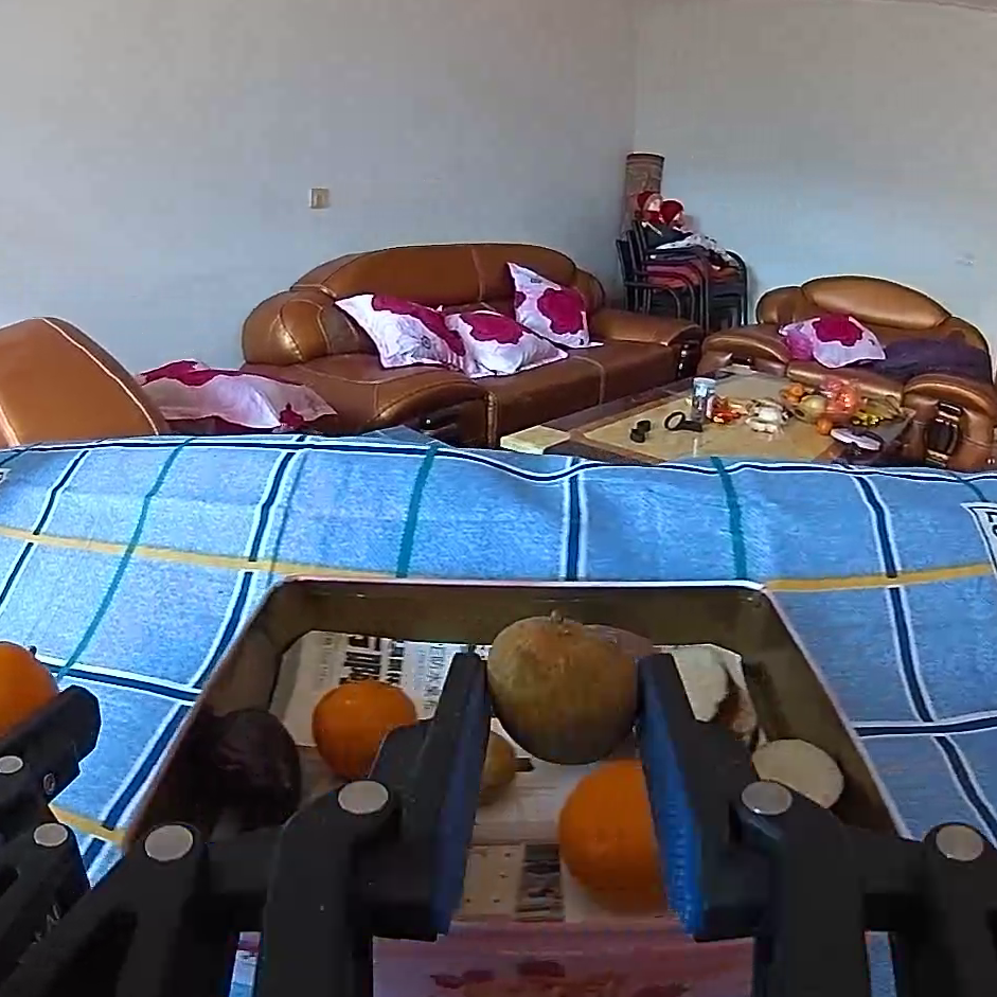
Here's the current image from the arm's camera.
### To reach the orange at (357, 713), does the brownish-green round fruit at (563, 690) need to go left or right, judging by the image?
left

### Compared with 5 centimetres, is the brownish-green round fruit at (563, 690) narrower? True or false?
true

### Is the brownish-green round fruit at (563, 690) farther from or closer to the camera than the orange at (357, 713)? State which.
closer

